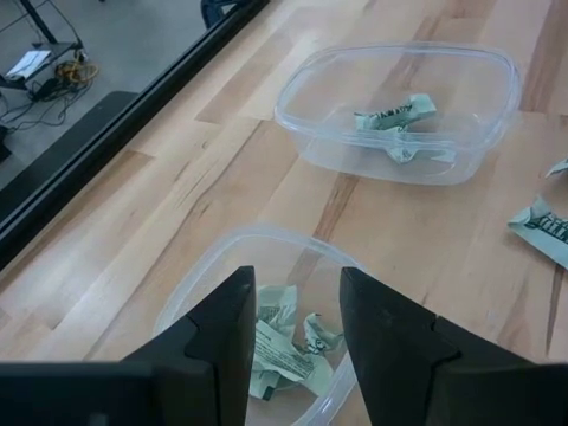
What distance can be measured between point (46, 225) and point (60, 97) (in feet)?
8.80

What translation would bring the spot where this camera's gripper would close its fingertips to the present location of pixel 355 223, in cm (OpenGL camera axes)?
(4.1, 1.4, -13.7)

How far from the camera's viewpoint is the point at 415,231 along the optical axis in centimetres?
23.2

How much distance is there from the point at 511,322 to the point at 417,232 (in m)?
0.07

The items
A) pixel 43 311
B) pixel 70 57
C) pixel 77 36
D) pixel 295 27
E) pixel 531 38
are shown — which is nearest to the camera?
pixel 43 311

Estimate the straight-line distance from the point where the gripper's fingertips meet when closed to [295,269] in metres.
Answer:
0.13

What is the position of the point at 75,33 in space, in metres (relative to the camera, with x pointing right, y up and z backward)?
(-1.703, 1.461, -3.024)

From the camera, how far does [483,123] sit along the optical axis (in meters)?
0.27

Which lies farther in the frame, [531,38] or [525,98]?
[531,38]

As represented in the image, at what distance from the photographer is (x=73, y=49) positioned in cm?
274.6

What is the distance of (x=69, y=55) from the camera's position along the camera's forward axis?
2.75m

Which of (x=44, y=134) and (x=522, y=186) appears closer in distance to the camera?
(x=522, y=186)

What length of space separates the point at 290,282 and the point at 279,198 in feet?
0.23

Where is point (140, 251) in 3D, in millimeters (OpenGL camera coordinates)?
(-106, -28, -276)

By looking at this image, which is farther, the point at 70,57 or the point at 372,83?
the point at 70,57

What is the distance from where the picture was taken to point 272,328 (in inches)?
7.74

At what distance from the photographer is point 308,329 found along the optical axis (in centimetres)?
18.9

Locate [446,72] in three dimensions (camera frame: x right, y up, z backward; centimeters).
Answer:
(13.3, 11.5, -32.0)

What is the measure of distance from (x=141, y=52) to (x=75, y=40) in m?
0.68

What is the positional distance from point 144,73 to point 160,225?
243.9 cm

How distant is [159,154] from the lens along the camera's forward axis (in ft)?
1.14

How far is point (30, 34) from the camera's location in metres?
3.12

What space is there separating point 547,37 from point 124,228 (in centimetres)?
37.0

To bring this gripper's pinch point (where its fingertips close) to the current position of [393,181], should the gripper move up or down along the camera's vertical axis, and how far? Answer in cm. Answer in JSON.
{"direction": "up", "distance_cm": 4.1}

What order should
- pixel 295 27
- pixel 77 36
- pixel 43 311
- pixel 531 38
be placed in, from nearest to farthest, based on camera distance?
pixel 43 311 < pixel 531 38 < pixel 295 27 < pixel 77 36

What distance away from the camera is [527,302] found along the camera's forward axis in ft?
0.62

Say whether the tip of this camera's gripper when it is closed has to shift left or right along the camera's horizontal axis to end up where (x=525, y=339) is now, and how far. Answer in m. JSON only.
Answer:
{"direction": "right", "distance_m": 0.107}
